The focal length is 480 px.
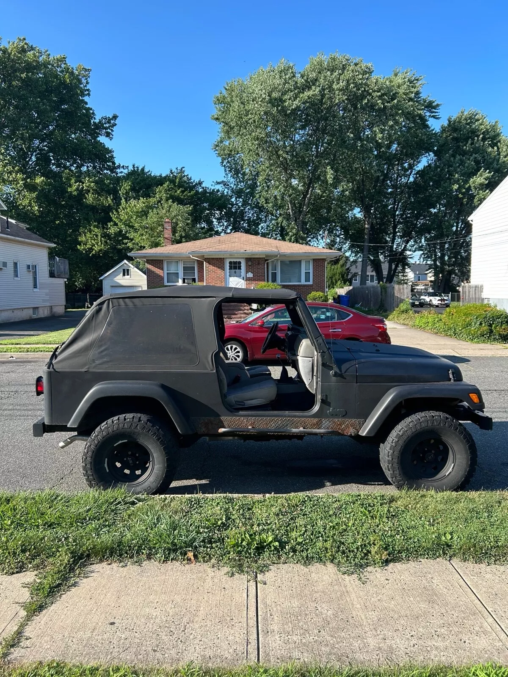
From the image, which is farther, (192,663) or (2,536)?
(2,536)

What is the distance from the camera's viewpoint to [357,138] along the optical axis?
3550 centimetres

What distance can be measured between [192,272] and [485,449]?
23109 mm

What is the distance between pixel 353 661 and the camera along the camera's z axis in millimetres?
2303

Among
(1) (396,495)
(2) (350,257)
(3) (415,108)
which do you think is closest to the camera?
(1) (396,495)

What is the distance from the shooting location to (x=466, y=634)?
8.18 ft

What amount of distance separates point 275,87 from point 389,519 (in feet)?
113

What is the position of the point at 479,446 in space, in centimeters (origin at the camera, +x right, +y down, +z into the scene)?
(267, 128, 572)

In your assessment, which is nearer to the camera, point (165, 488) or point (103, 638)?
point (103, 638)

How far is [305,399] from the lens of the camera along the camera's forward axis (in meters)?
4.94

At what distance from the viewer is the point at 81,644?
7.95 ft

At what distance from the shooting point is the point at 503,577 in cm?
300

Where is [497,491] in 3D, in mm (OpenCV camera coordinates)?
(2139, 1346, 4242)

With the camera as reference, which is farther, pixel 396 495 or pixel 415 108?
pixel 415 108

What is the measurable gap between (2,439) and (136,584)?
4.00 m

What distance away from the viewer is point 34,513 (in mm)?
3670

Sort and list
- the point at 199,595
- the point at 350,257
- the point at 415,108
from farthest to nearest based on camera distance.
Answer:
the point at 350,257
the point at 415,108
the point at 199,595

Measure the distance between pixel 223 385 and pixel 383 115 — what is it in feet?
121

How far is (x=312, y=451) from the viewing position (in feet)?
18.3

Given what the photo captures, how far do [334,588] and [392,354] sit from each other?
95.8 inches

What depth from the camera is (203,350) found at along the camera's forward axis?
13.7ft

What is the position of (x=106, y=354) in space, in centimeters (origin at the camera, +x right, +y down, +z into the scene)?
(-128, 14, 418)

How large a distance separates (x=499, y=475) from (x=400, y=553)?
2133mm
